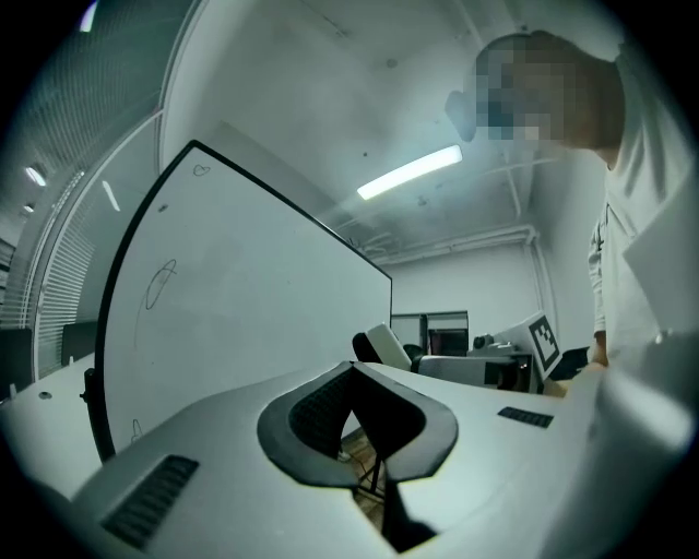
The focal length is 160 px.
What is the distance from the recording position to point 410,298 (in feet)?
9.748

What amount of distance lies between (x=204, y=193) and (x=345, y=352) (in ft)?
2.289

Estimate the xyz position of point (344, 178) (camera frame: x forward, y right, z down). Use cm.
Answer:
(243.7, -8.4, -164.2)

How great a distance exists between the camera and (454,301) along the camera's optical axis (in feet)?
8.039

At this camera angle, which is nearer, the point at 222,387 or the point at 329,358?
the point at 222,387

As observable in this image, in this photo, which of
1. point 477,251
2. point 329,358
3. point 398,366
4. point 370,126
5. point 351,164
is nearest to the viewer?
point 398,366

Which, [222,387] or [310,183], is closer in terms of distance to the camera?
[222,387]

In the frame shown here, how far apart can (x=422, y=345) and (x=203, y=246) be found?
3.043 m

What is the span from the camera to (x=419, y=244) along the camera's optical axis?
287.9 cm

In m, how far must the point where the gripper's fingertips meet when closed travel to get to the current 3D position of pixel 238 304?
0.366

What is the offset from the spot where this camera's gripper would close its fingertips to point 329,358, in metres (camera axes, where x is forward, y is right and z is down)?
(0.452, -0.082, 0.236)

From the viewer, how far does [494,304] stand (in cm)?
204.3

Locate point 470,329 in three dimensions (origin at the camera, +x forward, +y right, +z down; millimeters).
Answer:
(2157, 1856, 772)

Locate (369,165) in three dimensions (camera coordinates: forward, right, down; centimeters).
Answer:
(216.0, 29.7, -169.8)

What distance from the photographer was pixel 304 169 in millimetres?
2344

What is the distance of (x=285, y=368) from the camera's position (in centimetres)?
42.1

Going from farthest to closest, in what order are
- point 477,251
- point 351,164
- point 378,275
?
point 477,251 > point 351,164 > point 378,275

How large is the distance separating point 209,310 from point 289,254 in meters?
0.274

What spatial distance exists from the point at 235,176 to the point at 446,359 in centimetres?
58.6

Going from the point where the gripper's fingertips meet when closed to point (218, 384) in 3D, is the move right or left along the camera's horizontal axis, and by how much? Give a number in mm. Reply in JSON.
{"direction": "left", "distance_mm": 302}

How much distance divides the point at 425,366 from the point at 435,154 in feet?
5.943

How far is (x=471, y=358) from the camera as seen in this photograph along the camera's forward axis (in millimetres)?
116

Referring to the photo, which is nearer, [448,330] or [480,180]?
[480,180]

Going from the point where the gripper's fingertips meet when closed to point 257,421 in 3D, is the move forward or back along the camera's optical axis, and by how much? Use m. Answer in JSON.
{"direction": "back", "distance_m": 0.064}

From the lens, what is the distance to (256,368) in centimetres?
35.5

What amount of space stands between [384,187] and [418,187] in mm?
865

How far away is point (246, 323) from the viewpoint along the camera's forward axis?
0.359 metres
